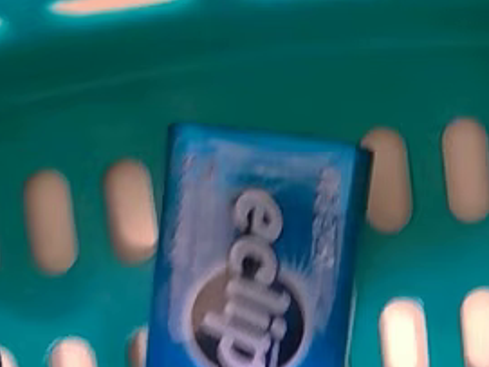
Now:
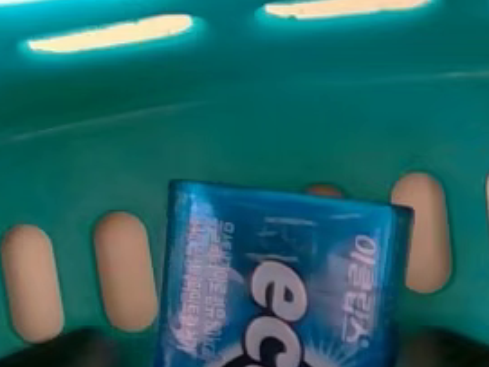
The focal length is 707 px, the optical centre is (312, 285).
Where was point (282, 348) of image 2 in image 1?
[261, 264]
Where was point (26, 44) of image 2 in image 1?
[51, 4]
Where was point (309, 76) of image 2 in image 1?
[289, 44]
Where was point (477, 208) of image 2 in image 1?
[434, 159]
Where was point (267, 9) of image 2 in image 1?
out of view
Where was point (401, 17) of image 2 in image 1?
out of view
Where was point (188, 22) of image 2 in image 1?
out of view
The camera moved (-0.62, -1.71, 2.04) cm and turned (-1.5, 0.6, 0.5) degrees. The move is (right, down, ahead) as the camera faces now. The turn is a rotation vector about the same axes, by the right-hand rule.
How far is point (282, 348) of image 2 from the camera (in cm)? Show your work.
Match in image 1: (261, 264)
Lens distortion: small
Corrected for the turn = (261, 264) rotated by (1.5, -0.6, -0.5) degrees = (253, 246)
Shift in y = 246 - 348 = -102 px
Pixels from centre = 246 - 285 = -39 px
Depth = (focal length × move down - pixels from centre × move ahead) / shift = (707 × (-1.71) - (-39) × 2.04) / (-102) = (-1208.97 - (-79.56)) / (-102) = -1129.41 / (-102) = 11.1 cm
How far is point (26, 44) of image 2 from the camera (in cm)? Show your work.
Match in image 1: (51, 4)
Lens distortion: small
Corrected for the turn = (51, 4) rotated by (1.5, -0.6, -0.5) degrees = (37, -16)
Shift in y = -16 - 44 = -60 px
Pixels from centre = -16 - 285 = -301 px
Depth = (focal length × move down - pixels from centre × move ahead) / shift = (707 × (-1.71) - (-301) × 2.04) / (-60) = (-1208.97 - (-614.04)) / (-60) = -594.93 / (-60) = 9.9 cm
